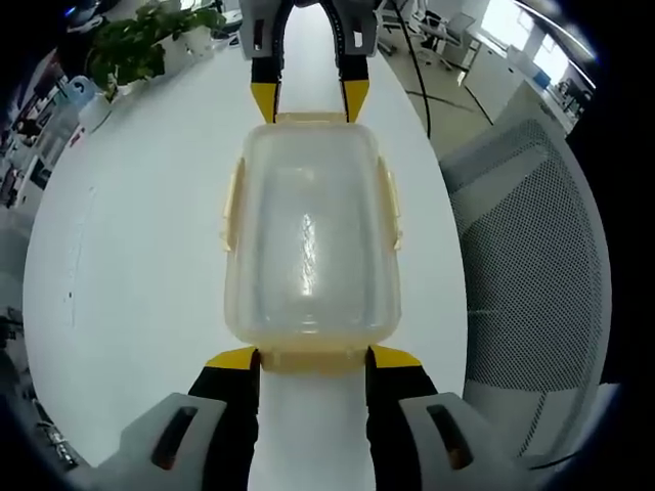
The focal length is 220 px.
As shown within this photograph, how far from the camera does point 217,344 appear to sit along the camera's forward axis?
0.582ft

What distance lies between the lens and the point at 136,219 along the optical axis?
8.32 inches

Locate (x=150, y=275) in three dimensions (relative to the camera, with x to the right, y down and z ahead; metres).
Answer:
(-0.197, 0.033, 0.192)

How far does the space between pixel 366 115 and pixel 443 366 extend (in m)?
0.34

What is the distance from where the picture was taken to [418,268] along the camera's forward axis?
206 millimetres

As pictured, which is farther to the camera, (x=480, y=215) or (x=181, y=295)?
(x=480, y=215)

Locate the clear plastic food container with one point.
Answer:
(310,246)

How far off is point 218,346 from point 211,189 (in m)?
0.17

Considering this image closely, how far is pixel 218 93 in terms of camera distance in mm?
283

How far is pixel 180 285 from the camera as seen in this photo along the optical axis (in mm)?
191

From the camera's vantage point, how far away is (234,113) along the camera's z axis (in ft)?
0.87

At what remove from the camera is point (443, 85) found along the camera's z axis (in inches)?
61.88

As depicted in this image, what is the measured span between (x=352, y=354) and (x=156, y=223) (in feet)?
0.85

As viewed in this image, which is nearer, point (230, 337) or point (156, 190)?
point (230, 337)

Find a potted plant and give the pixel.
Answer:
(139,41)

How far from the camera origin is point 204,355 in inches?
6.80

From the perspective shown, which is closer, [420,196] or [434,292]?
[434,292]

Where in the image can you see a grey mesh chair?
[522, 276]

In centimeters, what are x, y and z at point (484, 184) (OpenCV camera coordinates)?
(20.3, -7.8, 20.6)

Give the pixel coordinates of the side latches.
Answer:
(388, 199)

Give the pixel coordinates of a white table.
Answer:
[133, 257]
